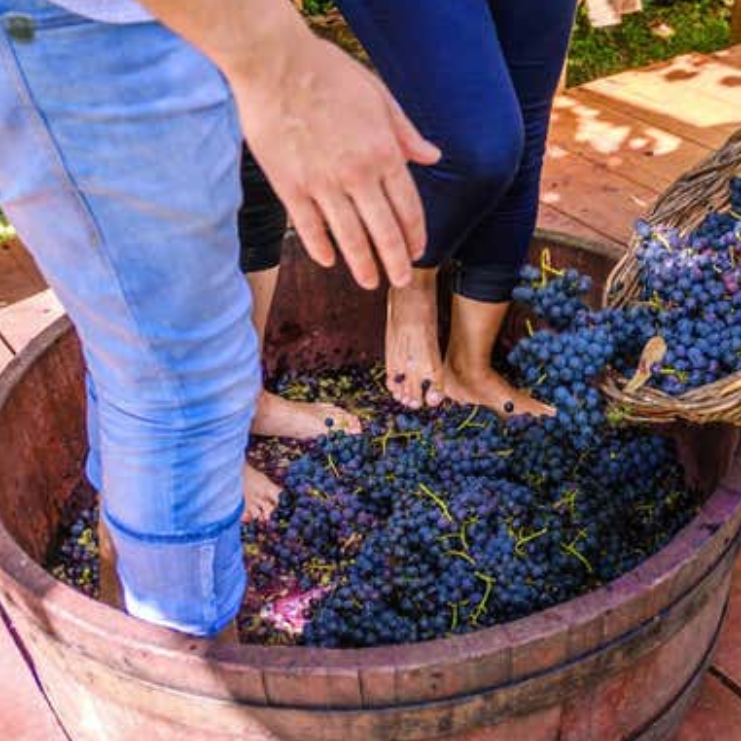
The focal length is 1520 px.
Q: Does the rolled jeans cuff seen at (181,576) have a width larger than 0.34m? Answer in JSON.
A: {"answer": false}
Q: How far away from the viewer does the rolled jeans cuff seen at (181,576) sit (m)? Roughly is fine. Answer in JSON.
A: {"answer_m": 1.9}
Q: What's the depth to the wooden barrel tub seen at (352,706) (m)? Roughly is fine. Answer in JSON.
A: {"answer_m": 1.8}
